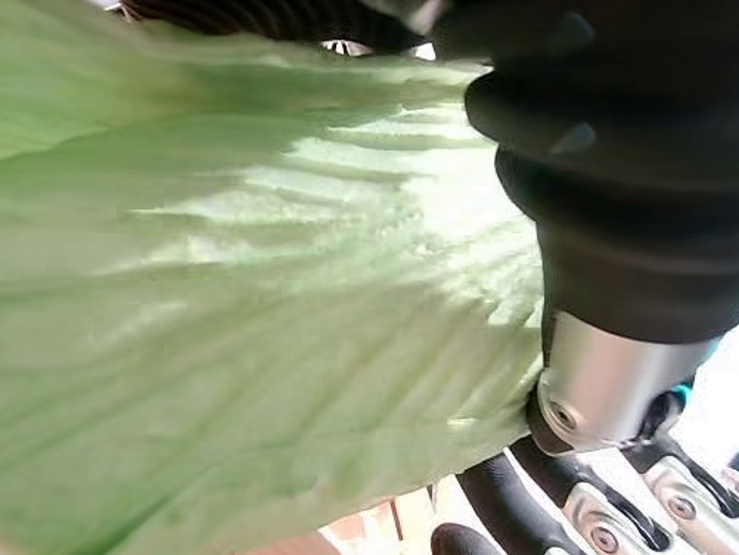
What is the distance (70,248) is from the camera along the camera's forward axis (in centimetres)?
8.0

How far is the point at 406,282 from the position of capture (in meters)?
0.120

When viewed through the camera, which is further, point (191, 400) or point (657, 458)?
point (657, 458)

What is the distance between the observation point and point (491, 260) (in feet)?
0.433

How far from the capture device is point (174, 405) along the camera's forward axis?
8.5 cm

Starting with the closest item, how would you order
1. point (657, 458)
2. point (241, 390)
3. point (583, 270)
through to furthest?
point (583, 270)
point (241, 390)
point (657, 458)

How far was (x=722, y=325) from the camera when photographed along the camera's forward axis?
0.210ft

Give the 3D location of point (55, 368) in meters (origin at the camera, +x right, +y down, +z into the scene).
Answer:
(-0.054, 0.015, 0.076)

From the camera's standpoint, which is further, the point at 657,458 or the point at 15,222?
the point at 657,458

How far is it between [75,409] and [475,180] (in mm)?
111

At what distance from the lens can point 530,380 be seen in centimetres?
11.9

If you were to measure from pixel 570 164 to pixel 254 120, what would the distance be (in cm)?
7.3

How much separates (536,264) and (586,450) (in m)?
0.048

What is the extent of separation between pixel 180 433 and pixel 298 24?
0.256 ft

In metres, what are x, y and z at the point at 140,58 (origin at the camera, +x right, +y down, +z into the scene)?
(-0.040, -0.039, 0.080)

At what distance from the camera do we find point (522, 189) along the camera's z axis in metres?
0.072

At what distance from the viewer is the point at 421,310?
119 millimetres
